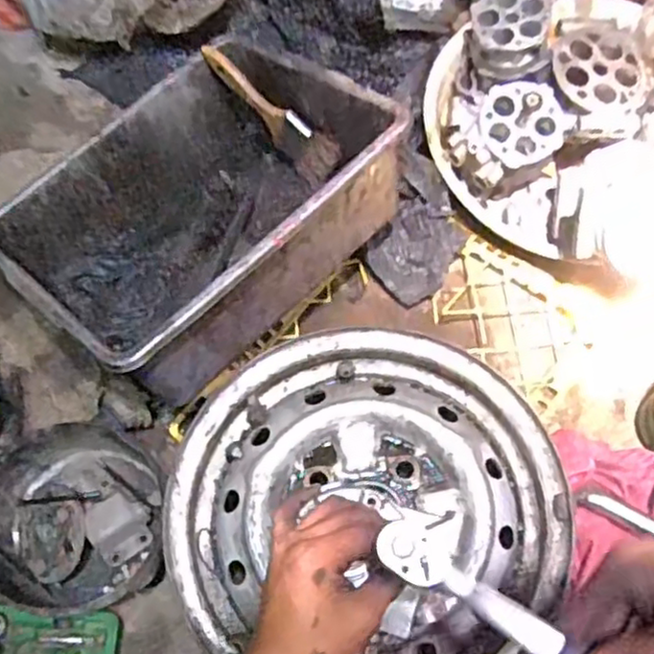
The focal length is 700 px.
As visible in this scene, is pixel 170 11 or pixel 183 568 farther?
pixel 170 11

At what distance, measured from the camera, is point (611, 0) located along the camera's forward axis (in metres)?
0.95

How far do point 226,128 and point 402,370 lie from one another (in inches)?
15.40

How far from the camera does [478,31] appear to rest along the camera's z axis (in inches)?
35.07

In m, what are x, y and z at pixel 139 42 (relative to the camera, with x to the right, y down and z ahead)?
(-0.238, -0.351, 0.968)

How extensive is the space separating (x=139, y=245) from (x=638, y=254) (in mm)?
604

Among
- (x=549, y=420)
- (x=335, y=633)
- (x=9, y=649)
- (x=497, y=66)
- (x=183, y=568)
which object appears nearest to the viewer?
(x=335, y=633)

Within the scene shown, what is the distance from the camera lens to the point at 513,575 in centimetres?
61.8

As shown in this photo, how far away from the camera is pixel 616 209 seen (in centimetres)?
88.7

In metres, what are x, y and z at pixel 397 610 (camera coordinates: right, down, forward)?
(0.051, 0.206, 0.480)

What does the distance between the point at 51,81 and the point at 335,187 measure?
539mm

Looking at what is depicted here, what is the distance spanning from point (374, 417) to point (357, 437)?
25 mm

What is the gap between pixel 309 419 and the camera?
0.65m

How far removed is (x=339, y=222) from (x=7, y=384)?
420 millimetres

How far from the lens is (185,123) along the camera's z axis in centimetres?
87.6

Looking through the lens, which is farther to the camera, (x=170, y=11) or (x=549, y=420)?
(x=170, y=11)

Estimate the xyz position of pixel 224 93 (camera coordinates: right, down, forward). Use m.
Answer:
(-0.119, -0.266, 0.884)

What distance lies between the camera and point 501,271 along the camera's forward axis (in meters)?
0.86

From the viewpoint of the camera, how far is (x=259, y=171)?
897 mm

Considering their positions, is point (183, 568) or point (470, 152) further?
point (470, 152)

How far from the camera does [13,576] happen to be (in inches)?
26.39

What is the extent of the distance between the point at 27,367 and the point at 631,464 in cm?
70.1

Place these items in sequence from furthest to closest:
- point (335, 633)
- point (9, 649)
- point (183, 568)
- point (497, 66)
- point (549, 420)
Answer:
point (497, 66), point (549, 420), point (9, 649), point (183, 568), point (335, 633)
